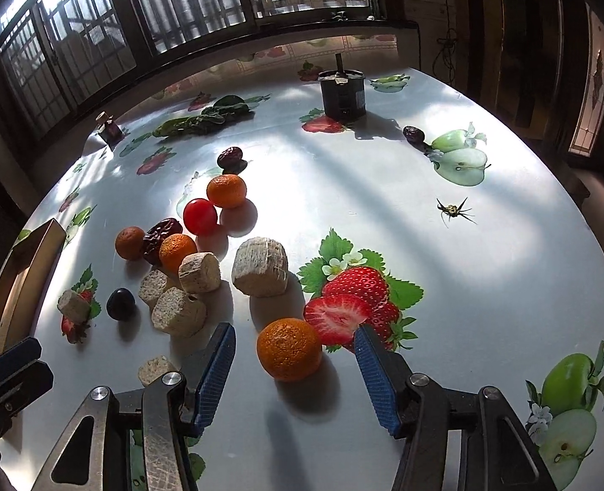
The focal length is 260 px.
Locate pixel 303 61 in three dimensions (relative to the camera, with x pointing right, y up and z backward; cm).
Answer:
(0.7, 40.8, -46.9)

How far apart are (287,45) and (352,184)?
451 mm

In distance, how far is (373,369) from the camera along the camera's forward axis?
89 millimetres

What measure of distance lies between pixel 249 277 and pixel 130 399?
0.304ft

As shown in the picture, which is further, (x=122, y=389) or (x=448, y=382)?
(x=122, y=389)

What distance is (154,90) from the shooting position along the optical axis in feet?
3.230

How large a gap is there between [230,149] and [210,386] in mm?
250

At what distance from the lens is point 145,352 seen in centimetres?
14.8

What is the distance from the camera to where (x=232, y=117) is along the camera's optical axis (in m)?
0.362

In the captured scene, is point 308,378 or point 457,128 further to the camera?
point 457,128

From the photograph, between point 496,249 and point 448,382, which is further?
point 496,249

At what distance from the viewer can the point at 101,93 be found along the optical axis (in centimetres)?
100.4

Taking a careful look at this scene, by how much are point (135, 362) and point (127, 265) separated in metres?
0.102

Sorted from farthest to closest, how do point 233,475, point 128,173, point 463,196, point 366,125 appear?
point 128,173
point 366,125
point 463,196
point 233,475

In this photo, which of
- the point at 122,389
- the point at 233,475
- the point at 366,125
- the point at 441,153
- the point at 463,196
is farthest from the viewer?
the point at 366,125

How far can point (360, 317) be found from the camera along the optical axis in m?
0.143

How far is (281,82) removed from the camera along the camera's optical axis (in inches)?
18.86

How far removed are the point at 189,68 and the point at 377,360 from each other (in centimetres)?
134.5

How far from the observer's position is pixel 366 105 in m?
0.335

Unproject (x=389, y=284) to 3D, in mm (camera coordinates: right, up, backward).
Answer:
(54, -24, -153)

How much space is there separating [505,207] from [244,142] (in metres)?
0.299

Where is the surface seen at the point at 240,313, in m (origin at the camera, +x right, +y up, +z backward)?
(-0.039, -0.043, -0.159)

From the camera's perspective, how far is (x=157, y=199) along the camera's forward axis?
0.873 ft
